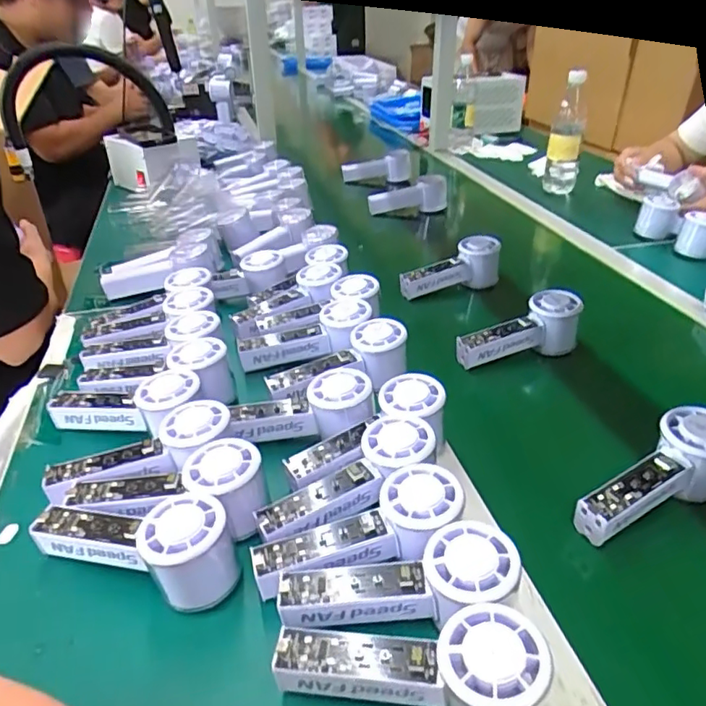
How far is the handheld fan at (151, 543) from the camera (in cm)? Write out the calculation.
Edges: (32, 539), (227, 517)
True span ≈ 13.9 cm
Span in the image = √((227 - 32)² + (539 - 517)²) = 196 px
Focal length ≈ 570 px
Distance from the camera = focal length × true span / span in the image = 570 × 13.9 / 196 = 40.4 cm
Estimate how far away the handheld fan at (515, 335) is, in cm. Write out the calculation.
Edges: (456, 338), (579, 320)
True span ≈ 14.4 cm
Span in the image = √((579 - 456)² + (338 - 320)²) = 124 px
Distance from the camera = focal length × true span / span in the image = 570 × 14.4 / 124 = 66.2 cm
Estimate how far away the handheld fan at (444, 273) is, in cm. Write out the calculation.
Edges: (399, 276), (499, 261)
True span ≈ 14.3 cm
Span in the image = √((499 - 399)² + (276 - 261)²) = 101 px
Distance from the camera = focal length × true span / span in the image = 570 × 14.3 / 101 = 80.7 cm
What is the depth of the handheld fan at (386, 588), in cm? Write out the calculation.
Edges: (281, 624), (518, 551)
True span ≈ 15.8 cm
Span in the image = √((518 - 281)² + (624 - 551)²) = 248 px
Distance from the camera = focal length × true span / span in the image = 570 × 15.8 / 248 = 36.3 cm
